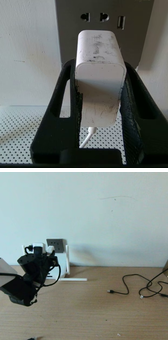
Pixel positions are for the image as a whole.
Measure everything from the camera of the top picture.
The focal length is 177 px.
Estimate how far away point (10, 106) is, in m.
0.263
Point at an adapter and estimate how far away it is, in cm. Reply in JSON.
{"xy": [99, 81], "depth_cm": 10.2}
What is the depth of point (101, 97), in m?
0.108
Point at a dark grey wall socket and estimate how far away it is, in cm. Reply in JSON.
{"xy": [105, 5], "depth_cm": 16.5}
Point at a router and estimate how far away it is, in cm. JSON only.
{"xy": [17, 132], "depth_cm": 22.9}
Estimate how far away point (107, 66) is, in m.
0.096
